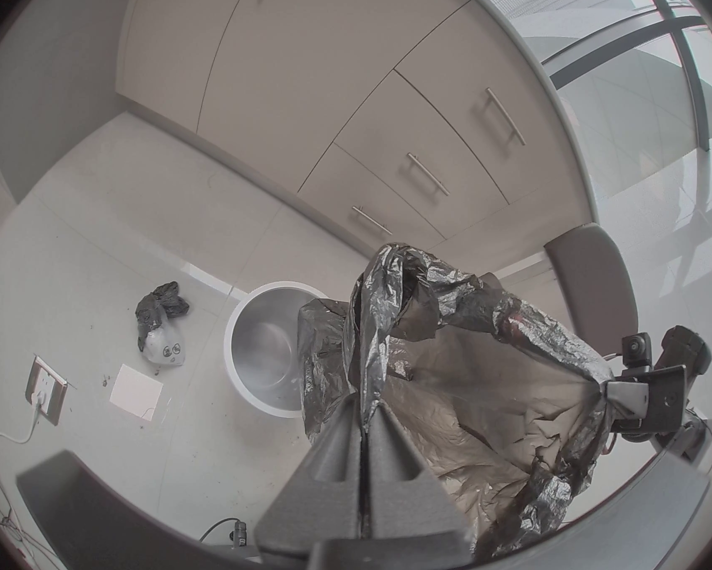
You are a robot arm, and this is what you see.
Is the surface at (296, 236) at less than 500 mm from the camera? Return a boolean.
False
How far does the camera sit from the surface at (277, 370), in mm? Digits only.
537
Work out how far the surface at (409, 227) is from the camera's viewpoint. [mm] Digits only.
665
What's the distance to the surface at (211, 108) from the camera position, in mm? Digits only.
416
